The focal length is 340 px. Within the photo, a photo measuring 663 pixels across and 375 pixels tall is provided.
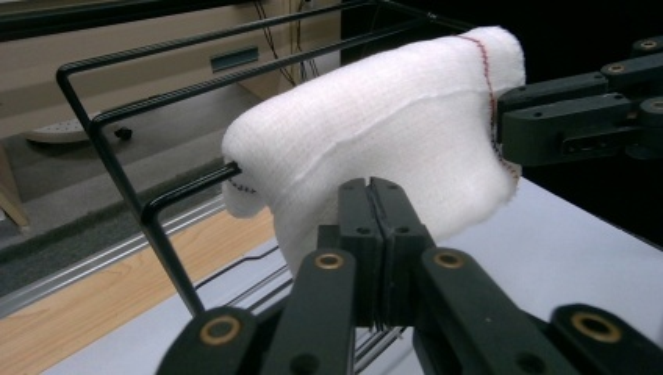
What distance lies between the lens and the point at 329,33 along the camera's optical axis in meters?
1.58

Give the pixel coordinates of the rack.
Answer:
(113, 163)

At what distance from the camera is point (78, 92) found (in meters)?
1.09

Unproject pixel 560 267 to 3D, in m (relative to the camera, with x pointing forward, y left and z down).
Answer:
(0.393, -0.267, 0.094)

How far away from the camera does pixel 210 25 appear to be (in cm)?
124.4

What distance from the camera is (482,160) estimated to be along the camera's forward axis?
0.15m

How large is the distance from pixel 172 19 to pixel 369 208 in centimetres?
133.4

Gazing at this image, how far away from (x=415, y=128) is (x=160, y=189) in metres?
1.40

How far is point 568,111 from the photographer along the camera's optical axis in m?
0.12

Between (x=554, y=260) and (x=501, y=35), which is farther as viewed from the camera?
(x=554, y=260)

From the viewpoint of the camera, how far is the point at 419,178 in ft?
0.46

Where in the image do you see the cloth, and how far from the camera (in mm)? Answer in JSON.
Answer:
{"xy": [376, 133], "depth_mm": 131}

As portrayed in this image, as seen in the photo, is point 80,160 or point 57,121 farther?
point 80,160

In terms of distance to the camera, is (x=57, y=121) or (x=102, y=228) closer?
(x=57, y=121)

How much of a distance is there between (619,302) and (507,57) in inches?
14.42

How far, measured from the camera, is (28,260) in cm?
109.2

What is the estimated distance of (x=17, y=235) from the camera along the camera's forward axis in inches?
45.55

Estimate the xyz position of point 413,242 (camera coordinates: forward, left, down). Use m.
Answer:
(0.077, -0.018, 0.012)

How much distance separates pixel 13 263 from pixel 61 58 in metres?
0.67
